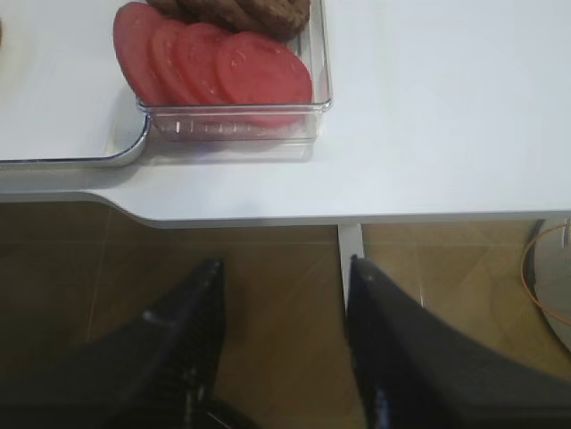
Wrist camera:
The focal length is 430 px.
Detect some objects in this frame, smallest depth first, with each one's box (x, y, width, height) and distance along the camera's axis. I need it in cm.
1. red round slice: [113, 2, 56, 103]; 29.2 cm
2. red round slice: [149, 20, 49, 85]; 30.2 cm
3. red round slice: [176, 22, 54, 82]; 31.5 cm
4. clear plastic container: [137, 0, 196, 162]; 32.5 cm
5. red round slice: [216, 32, 97, 73]; 32.5 cm
6. white tray: [0, 0, 148, 168]; 34.8 cm

